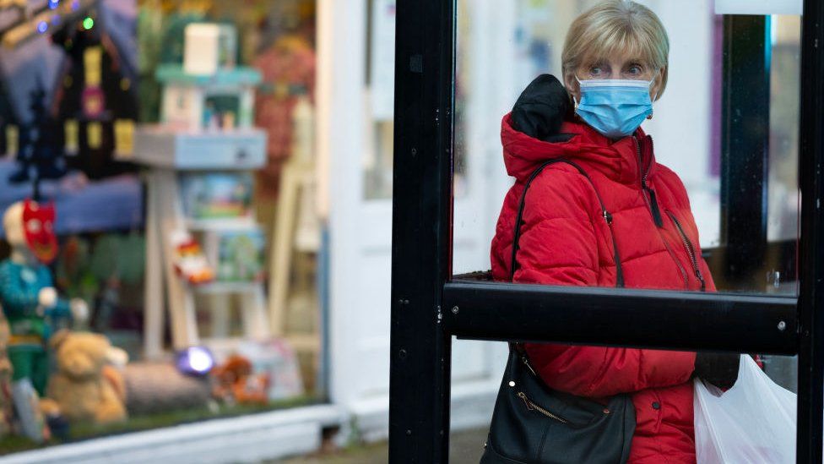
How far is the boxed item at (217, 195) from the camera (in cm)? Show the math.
Endpoints: (181, 196), (253, 193)
Physical span ~ 32.8 cm
Span in pixels = sqrt((253 - 181)**2 + (196 - 193)**2) = 72 px
Focal length ~ 2370 px
Distance from the camera = focal length * physical span / span in pixels = 2370 * 32.8 / 72 = 1079.7 cm
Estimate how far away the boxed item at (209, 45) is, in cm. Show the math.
Endpoints: (183, 48), (236, 48)
Physical span ~ 23.4 cm
Span in pixels = 236 - 183 = 53 px
Distance from the camera = focal length * physical span / span in pixels = 2370 * 23.4 / 53 = 1046.4 cm
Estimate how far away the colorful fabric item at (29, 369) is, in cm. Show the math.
Endpoints: (40, 345), (40, 396)
Physical span ~ 20.0 cm
Span in pixels = 396 - 345 = 51 px
Distance from the camera = focal length * physical span / span in pixels = 2370 * 20.0 / 51 = 929.4 cm
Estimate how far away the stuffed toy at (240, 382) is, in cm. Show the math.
Endpoints: (211, 379), (269, 379)
Physical span ~ 26.2 cm
Span in pixels = 269 - 211 = 58 px
Distance from the camera = focal length * physical span / span in pixels = 2370 * 26.2 / 58 = 1070.6 cm
